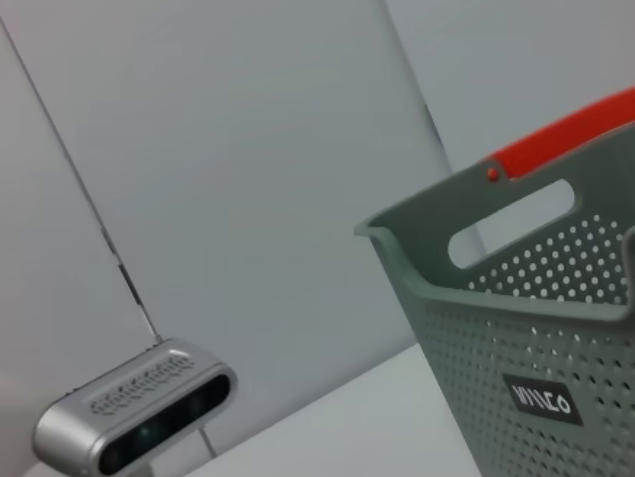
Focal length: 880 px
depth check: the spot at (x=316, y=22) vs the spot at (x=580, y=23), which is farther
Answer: The spot at (x=316, y=22).
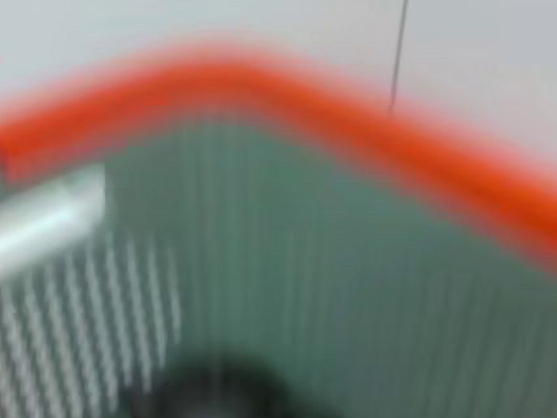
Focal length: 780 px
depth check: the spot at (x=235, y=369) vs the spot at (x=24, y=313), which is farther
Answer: The spot at (x=235, y=369).
